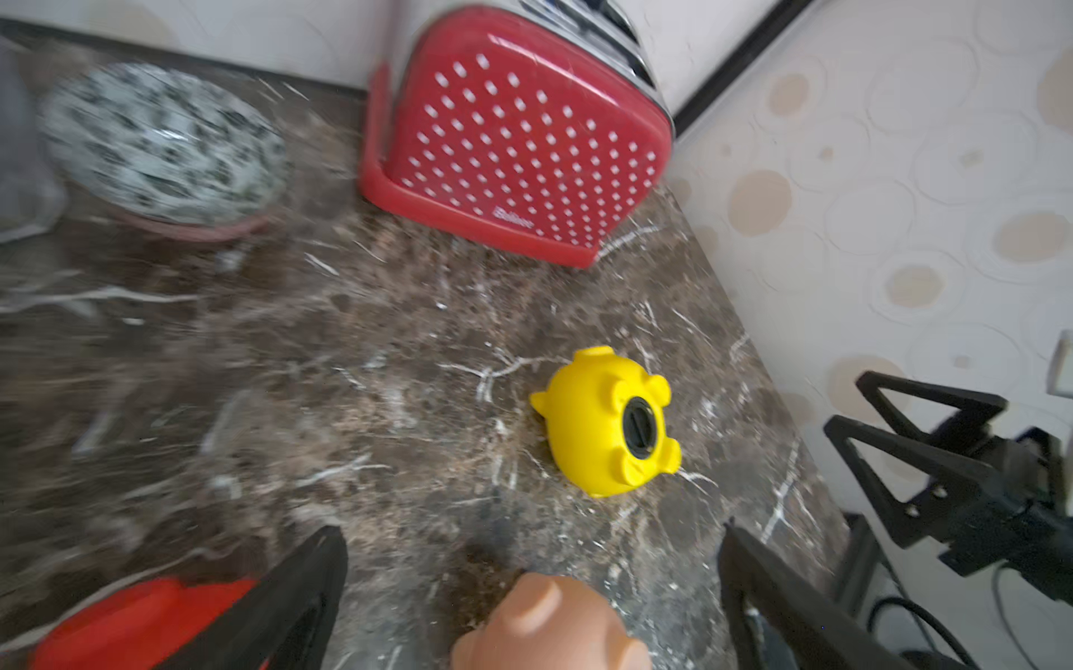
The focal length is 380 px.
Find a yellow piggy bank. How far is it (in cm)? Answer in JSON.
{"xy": [601, 403], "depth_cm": 28.3}
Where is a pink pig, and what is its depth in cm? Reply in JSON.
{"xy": [553, 626], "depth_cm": 21.4}
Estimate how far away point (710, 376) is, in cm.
54.9
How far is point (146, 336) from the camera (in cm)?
23.9
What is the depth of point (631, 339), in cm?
49.0
